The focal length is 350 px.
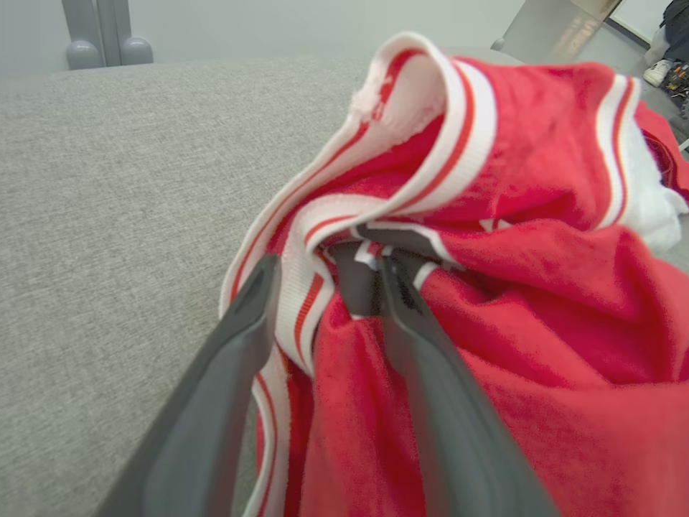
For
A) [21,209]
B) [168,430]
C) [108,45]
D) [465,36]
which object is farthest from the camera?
[465,36]

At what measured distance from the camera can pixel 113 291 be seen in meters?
0.129

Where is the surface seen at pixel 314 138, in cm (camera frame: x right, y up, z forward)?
(-2.0, 8.1, 23.1)

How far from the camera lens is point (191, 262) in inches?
5.78

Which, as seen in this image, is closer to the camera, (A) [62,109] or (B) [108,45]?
(A) [62,109]

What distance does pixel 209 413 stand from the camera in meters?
0.063

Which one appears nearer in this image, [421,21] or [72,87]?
[72,87]

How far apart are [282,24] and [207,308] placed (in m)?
0.593

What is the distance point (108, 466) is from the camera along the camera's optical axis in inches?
3.98

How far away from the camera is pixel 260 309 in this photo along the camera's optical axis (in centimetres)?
8.2

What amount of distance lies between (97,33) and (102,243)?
0.456 m

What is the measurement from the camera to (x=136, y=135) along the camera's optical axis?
0.180m

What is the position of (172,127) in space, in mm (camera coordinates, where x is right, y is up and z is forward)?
(-100, 76, 193)

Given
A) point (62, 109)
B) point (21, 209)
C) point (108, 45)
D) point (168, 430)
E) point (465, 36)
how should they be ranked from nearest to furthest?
point (168, 430)
point (21, 209)
point (62, 109)
point (108, 45)
point (465, 36)

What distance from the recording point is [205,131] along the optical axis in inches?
7.86

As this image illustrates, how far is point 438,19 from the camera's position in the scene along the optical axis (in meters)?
0.782

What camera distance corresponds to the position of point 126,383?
0.375 ft

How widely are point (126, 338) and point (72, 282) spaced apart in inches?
1.26

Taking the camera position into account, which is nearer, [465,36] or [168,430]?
[168,430]

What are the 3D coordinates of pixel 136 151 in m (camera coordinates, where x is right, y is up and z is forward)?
(-0.109, 0.057, 0.174)

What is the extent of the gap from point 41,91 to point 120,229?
12.0 centimetres

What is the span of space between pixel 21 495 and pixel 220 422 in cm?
8.3

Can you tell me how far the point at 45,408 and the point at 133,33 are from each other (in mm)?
530
